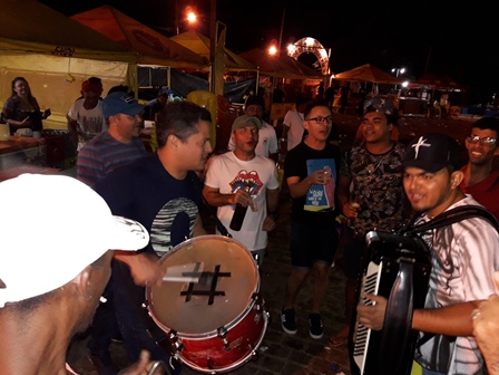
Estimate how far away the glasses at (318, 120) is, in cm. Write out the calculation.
Edges: (304, 120), (332, 117)
Real span ≈ 18.0 cm
Apparent span = √((332 − 304)² + (120 − 117)²) = 28 px
Focal length ≈ 400 px
Distance = focal length × real span / apparent span = 400 × 18.0 / 28 = 257.1 cm
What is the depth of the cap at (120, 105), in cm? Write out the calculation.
Edges: (102, 111), (144, 106)
Real span ≈ 25.1 cm
Apparent span = √((144 − 102)² + (111 − 106)²) = 42 px
Distance = focal length × real span / apparent span = 400 × 25.1 / 42 = 239.0 cm
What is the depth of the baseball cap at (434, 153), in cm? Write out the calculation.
Edges: (403, 157), (465, 156)
Real span ≈ 22.2 cm
Apparent span = √((465 − 403)² + (157 − 156)²) = 62 px
Distance = focal length × real span / apparent span = 400 × 22.2 / 62 = 143.2 cm
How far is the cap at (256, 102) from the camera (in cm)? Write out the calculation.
Edges: (245, 102), (264, 102)
Real span ≈ 17.8 cm
Apparent span = 264 − 245 = 19 px
Distance = focal length × real span / apparent span = 400 × 17.8 / 19 = 374.7 cm
